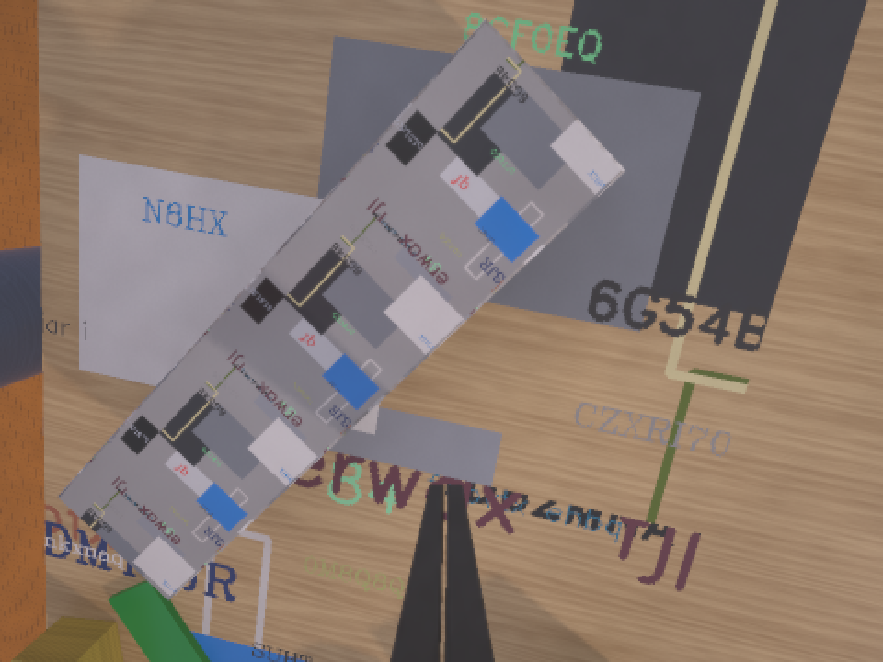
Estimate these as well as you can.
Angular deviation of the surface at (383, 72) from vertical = 90 degrees
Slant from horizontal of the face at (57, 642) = 90 degrees
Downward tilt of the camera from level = 74 degrees
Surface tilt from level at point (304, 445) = 0 degrees
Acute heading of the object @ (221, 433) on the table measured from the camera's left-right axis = 45 degrees
